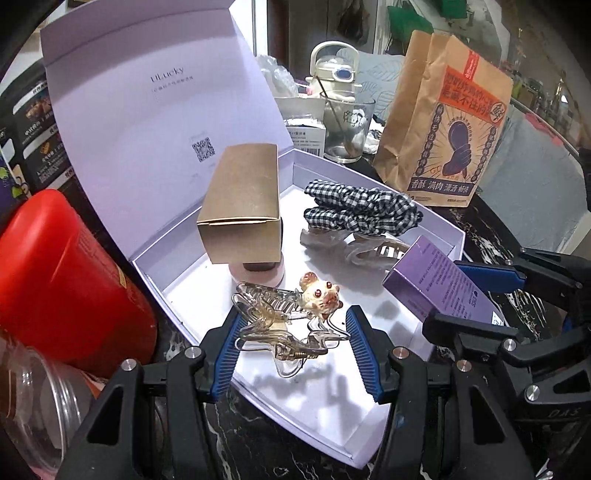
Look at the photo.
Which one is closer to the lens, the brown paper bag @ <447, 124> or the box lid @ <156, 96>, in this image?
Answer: The box lid
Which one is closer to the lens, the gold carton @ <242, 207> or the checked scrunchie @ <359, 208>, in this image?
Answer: The gold carton
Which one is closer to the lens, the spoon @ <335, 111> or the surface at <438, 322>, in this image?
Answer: The surface at <438, 322>
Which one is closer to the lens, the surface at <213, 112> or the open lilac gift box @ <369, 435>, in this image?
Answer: The open lilac gift box @ <369, 435>
